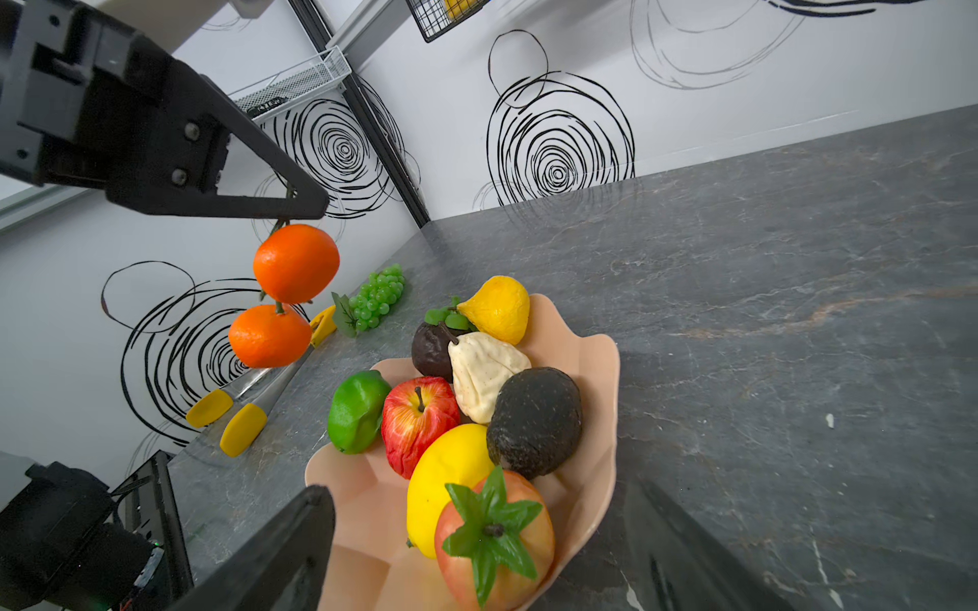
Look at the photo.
Prompt: How far must the end effector travel sideways and vertically to aim directly at the fruit bowl at <378, 574>? Reply in plain English.
Response: Roughly 62 millimetres left and 158 millimetres down.

Prompt: Quick one: gripper-relative move to the tomato at <514, 588>, all three components? Reply in plain English.
Response: 17 millimetres right, 81 millimetres down and 18 millimetres forward in the hand's frame.

Prompt: How far is it, along the gripper's heading, from the fingertips to the fruit bowl at <378, 574>? Reply in plain English.
Response: Close to 62 millimetres.

Prompt: How big is the gap between the gripper tips and the yellow fruit at <497, 308>? Reply in plain English.
Response: I'd put it at 190 millimetres.

